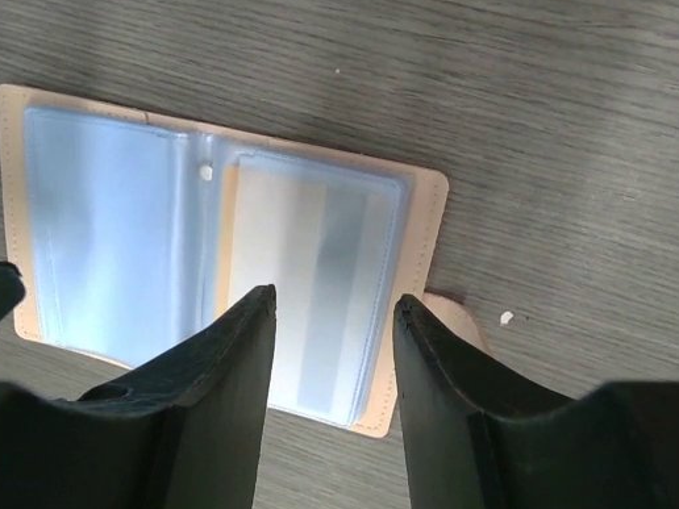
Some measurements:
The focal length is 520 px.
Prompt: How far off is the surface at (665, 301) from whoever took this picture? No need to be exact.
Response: about 16cm

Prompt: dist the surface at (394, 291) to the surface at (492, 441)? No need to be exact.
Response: about 12cm

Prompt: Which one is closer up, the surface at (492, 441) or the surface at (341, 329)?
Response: the surface at (492, 441)

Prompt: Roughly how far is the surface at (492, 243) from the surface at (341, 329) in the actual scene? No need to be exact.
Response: about 6cm

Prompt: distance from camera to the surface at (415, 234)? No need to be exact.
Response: about 16cm

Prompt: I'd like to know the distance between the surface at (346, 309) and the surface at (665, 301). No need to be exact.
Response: about 10cm

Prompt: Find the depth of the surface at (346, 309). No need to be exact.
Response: about 18cm

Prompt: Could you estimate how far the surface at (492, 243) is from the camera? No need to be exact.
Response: about 16cm

